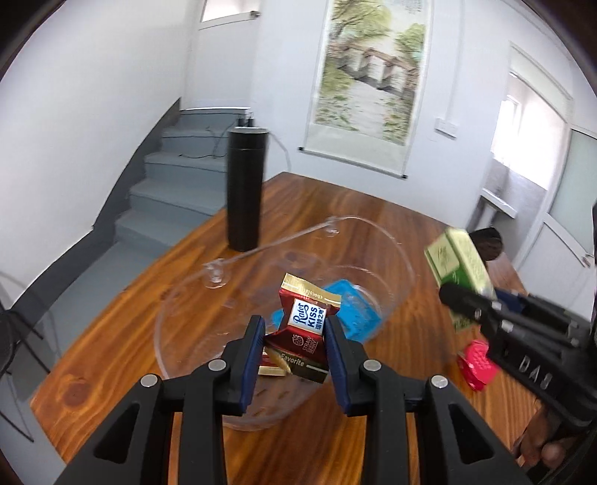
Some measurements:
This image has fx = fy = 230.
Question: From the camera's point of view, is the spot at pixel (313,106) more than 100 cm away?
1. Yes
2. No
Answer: 1

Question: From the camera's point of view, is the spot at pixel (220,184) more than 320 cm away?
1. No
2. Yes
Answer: 1

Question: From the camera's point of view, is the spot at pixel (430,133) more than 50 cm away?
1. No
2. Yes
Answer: 2

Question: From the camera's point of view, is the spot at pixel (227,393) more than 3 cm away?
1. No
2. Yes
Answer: 2

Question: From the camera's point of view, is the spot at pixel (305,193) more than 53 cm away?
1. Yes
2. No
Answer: 1

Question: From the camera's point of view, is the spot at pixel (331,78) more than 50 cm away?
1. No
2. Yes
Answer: 2

